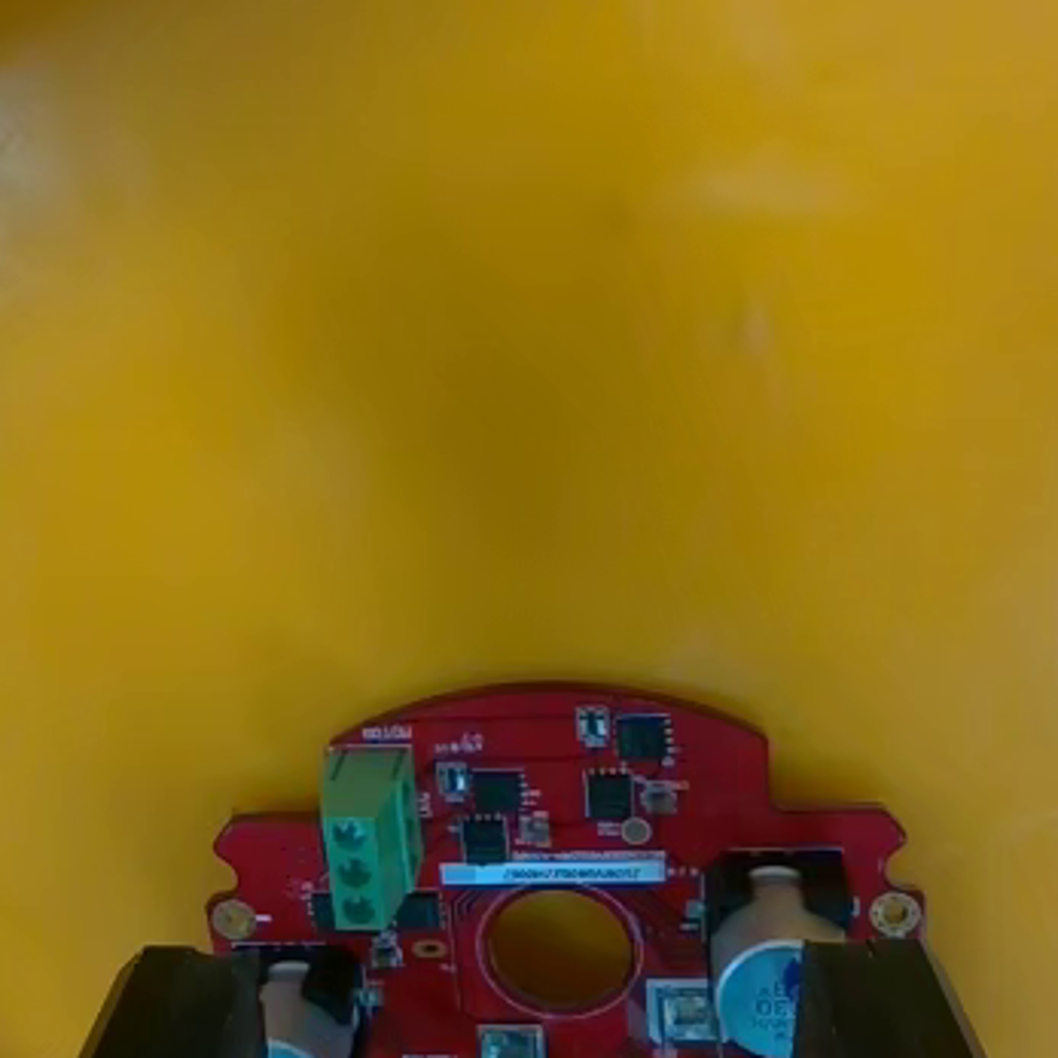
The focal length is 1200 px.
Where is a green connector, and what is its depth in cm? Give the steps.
Position in the image: (373, 827)
Opposite edges: (362, 747), (383, 928)
Size in the image = sqrt((383 - 362)**2 + (928 - 747)**2) = 182 px
Real size ~ 2.1 cm
Depth = focal length * real size / size in the image = 1200 * 2.1 / 182 = 13.8 cm
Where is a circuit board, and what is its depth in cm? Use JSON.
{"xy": [650, 812], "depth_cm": 14.5}
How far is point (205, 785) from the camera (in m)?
0.16
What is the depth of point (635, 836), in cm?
14.7
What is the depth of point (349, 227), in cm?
12.4
